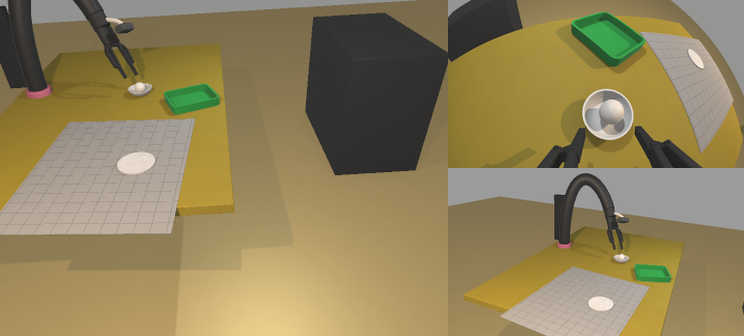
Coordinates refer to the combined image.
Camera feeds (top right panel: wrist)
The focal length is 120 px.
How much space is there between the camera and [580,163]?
16.0 centimetres

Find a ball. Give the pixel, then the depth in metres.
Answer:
(611, 112), 0.166 metres

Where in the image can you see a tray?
(607, 37)

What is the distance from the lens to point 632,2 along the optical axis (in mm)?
2116

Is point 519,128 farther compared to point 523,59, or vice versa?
point 523,59

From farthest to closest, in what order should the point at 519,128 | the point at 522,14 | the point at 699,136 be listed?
1. the point at 522,14
2. the point at 699,136
3. the point at 519,128

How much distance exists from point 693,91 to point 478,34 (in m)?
1.306

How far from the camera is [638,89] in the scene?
0.244 m

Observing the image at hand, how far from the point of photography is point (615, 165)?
16.6cm

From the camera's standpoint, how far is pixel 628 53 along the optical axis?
0.253 m

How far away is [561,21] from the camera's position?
12.37 inches

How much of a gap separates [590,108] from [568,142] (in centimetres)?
6.8

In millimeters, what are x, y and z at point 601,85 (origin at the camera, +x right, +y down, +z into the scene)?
(10, 4, 233)

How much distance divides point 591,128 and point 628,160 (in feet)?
0.286

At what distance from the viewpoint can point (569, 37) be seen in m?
0.284

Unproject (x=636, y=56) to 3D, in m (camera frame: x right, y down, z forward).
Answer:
(0.104, -0.070, 0.292)

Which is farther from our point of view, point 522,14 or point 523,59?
point 522,14

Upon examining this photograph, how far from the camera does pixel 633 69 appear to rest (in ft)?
0.882

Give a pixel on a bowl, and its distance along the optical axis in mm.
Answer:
(595, 120), 195 mm

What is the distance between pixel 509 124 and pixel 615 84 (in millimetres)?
216

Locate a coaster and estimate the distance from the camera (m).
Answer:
(695, 58), 0.363 m
